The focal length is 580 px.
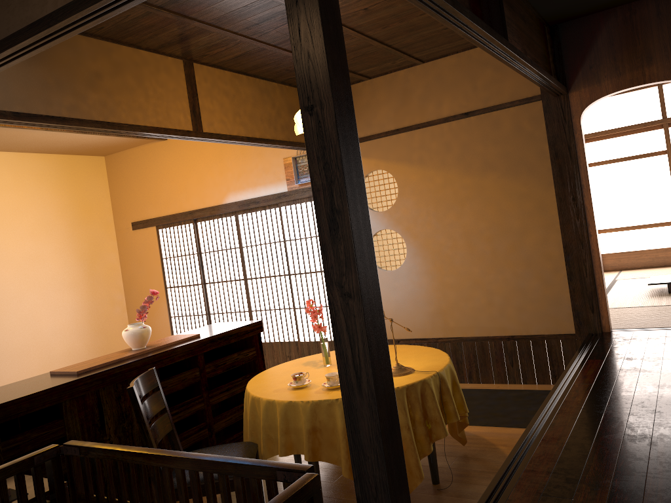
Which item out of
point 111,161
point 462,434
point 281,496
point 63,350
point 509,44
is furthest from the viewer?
point 111,161

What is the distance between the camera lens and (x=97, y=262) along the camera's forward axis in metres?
7.60

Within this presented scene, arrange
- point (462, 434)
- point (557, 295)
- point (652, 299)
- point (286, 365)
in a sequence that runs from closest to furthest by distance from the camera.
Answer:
point (462, 434)
point (286, 365)
point (557, 295)
point (652, 299)

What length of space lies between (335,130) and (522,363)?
4.27m

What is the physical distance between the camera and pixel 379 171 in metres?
7.17

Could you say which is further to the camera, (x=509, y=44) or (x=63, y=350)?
(x=63, y=350)

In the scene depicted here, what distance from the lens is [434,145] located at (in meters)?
5.45

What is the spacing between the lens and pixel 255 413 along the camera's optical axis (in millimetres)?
3416

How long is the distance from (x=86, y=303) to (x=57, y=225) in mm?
1047

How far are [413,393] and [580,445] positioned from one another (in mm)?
873

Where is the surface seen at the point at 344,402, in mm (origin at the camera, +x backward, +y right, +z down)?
(-1548, 24, 447)

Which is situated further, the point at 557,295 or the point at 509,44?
the point at 557,295

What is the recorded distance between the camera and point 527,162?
5029 millimetres

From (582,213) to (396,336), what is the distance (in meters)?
2.12

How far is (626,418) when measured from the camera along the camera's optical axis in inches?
115

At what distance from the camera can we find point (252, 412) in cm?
342

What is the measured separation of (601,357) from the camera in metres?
4.07

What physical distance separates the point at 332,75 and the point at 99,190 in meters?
7.00

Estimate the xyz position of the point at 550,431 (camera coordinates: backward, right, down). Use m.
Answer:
(-2.88, 1.07, 0.98)

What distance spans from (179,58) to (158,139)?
300 cm

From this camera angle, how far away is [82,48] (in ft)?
12.0

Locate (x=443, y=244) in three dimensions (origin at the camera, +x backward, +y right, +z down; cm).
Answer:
(-548, 102, 9)

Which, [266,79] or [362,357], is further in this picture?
[266,79]
